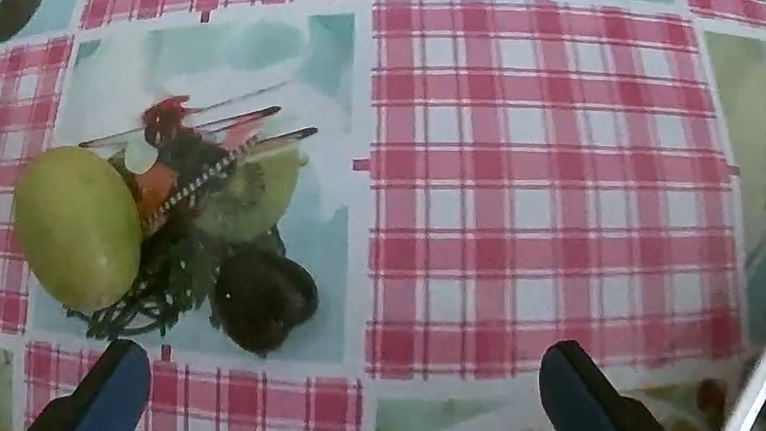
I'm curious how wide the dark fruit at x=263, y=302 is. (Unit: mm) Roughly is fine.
26
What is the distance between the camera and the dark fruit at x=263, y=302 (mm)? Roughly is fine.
124
